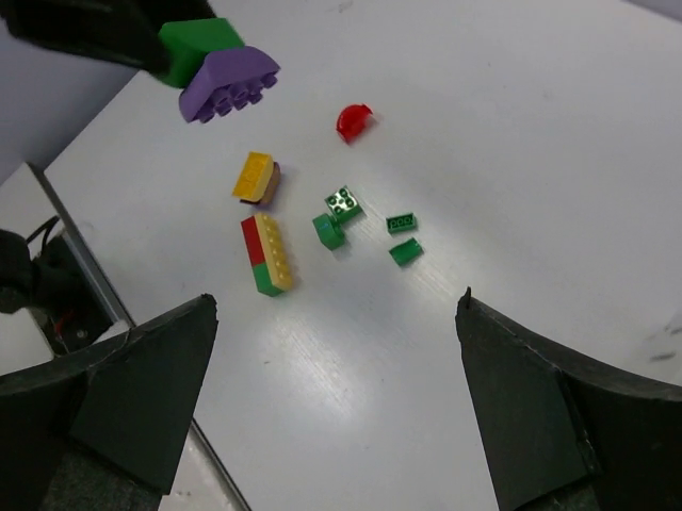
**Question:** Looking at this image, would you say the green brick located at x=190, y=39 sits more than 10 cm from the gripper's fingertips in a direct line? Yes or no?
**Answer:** yes

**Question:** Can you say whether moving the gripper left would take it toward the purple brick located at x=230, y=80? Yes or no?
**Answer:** yes

